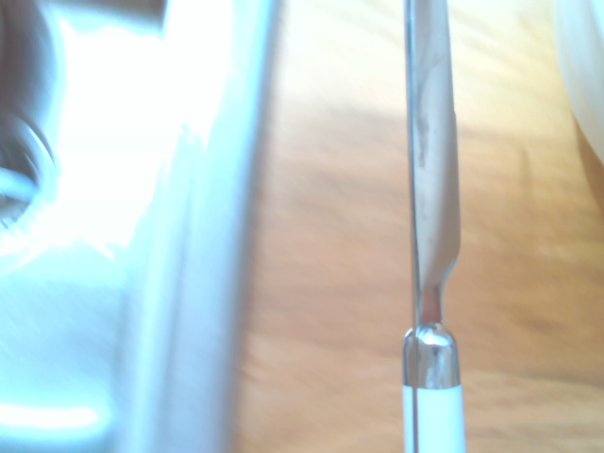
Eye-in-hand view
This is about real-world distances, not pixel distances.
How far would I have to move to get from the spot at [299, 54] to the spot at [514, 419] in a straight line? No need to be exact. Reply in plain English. The real-world distance between the spot at [299, 54] and the spot at [514, 419] is approximately 181 millimetres.
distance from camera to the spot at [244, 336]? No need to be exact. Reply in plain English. Along the camera's viewing axis, the spot at [244, 336] is 243 millimetres out.
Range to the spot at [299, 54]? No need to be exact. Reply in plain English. Relative to the camera, the spot at [299, 54] sits at a depth of 254 millimetres.
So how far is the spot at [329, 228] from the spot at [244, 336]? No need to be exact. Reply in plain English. The straight-line distance between the spot at [329, 228] and the spot at [244, 336] is 58 millimetres.
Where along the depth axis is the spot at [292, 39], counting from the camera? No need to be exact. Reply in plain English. The camera sees the spot at [292, 39] at a depth of 255 millimetres.
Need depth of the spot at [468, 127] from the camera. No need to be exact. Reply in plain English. Relative to the camera, the spot at [468, 127] sits at a depth of 252 millimetres.
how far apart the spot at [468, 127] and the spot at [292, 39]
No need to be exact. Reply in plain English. distance from the spot at [468, 127] to the spot at [292, 39] is roughly 87 millimetres
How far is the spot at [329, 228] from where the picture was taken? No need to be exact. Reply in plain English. The range from the camera to the spot at [329, 228] is 248 millimetres.
